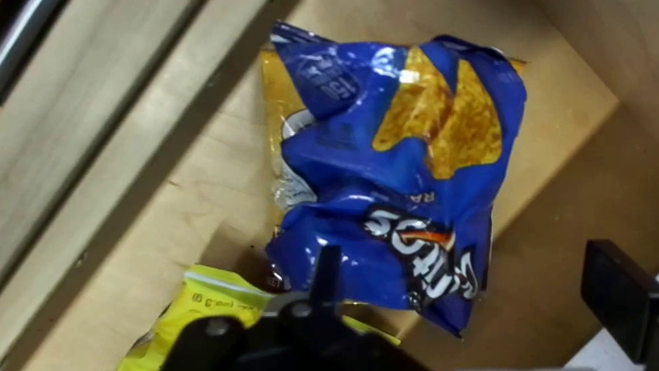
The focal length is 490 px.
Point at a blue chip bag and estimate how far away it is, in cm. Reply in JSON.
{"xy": [401, 169], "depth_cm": 18.2}
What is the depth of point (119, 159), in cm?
15.2
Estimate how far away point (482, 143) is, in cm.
18.9
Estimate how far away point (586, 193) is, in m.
0.274
